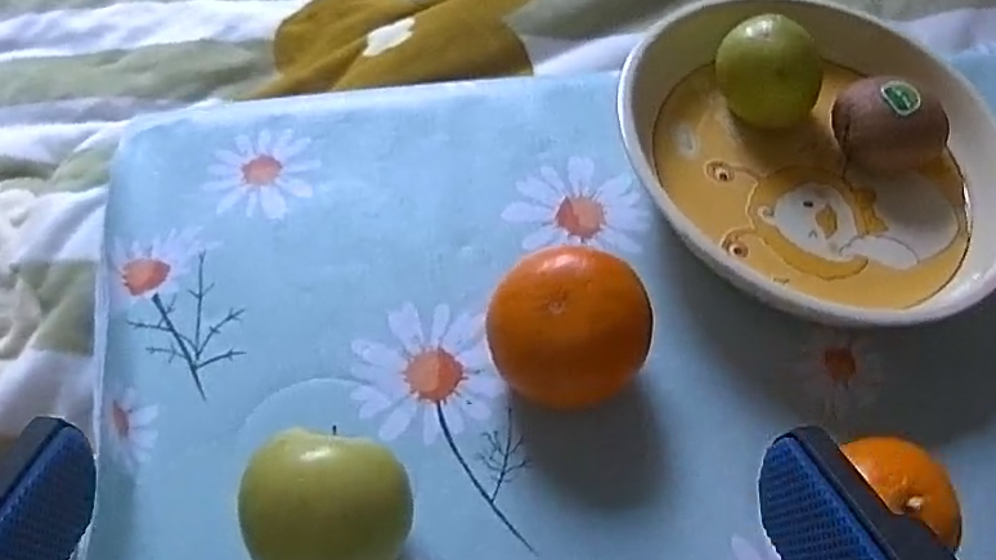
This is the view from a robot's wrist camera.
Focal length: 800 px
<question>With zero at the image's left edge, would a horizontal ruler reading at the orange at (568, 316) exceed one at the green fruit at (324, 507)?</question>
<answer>Yes</answer>
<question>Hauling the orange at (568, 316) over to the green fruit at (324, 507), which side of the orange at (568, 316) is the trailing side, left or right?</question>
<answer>Right</answer>
